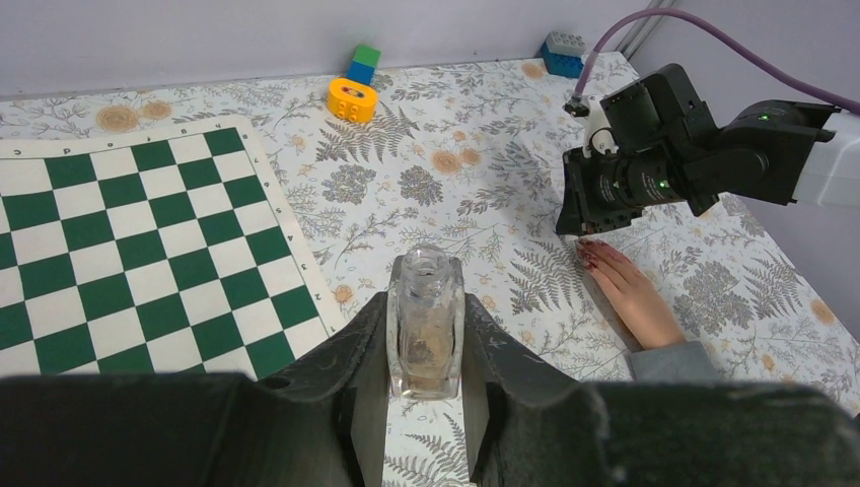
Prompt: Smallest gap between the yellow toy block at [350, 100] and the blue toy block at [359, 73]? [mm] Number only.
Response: 18

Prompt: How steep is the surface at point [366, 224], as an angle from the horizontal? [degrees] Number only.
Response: 0

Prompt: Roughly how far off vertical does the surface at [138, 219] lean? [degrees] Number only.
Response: 90

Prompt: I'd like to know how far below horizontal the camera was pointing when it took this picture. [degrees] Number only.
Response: 56

